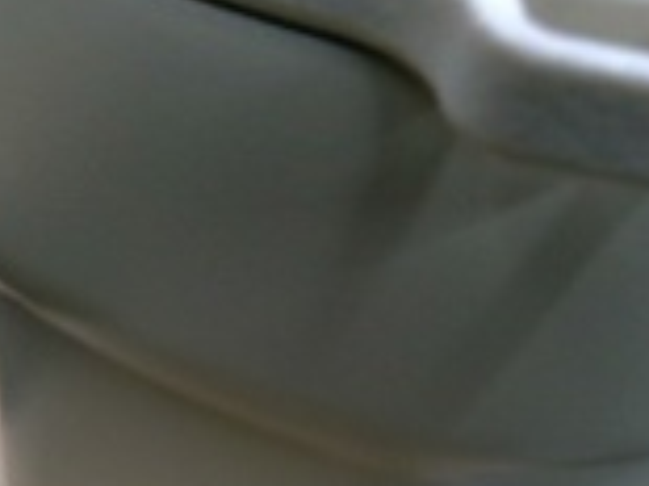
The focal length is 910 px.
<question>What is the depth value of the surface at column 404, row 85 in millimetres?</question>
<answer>45 mm.</answer>
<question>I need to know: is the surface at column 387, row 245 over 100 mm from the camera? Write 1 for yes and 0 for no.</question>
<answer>0</answer>
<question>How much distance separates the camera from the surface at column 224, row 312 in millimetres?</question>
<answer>53 mm.</answer>
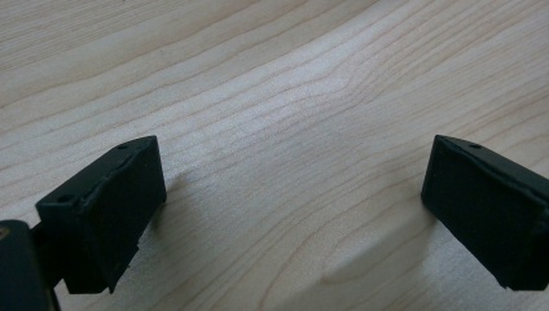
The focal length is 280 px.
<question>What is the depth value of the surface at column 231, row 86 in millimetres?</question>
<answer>114 mm.</answer>
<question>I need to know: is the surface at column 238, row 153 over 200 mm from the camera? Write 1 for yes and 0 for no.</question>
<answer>0</answer>
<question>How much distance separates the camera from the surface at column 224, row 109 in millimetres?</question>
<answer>109 mm.</answer>
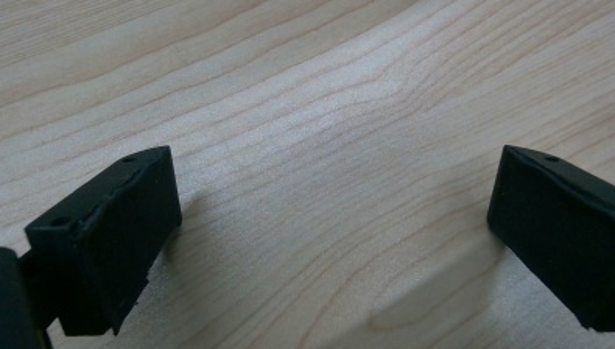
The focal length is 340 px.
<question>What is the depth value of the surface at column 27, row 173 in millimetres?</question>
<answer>101 mm.</answer>
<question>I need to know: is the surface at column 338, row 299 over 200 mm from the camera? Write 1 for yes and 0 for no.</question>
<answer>0</answer>
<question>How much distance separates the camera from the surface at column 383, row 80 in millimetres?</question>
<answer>115 mm.</answer>
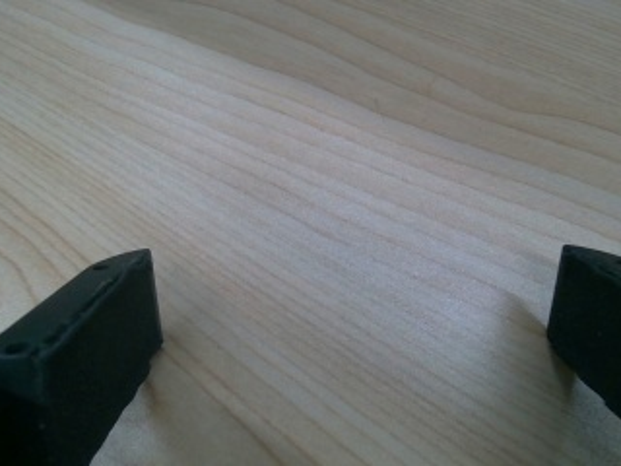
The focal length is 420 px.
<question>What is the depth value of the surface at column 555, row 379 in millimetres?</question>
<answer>96 mm.</answer>
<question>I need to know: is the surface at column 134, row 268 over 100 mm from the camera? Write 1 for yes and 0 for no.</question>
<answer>0</answer>
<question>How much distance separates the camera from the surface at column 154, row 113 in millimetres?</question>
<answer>132 mm.</answer>
